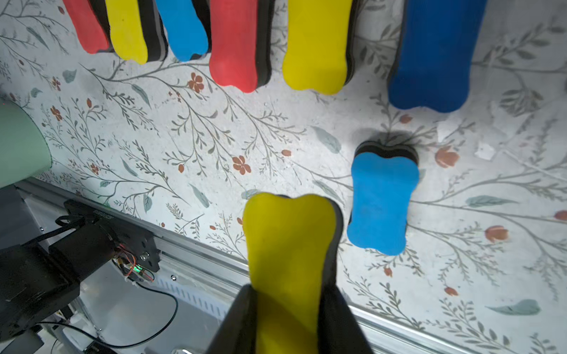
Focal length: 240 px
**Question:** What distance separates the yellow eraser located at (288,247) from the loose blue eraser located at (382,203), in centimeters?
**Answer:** 8.8 centimeters

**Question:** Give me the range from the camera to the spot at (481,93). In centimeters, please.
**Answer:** 11.9 centimeters

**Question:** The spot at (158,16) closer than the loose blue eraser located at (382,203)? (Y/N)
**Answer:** N

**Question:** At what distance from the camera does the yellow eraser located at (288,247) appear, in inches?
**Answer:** 3.5 inches

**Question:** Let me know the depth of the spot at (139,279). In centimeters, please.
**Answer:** 40.7 centimeters

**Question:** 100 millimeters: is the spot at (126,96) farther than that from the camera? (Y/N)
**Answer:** Y

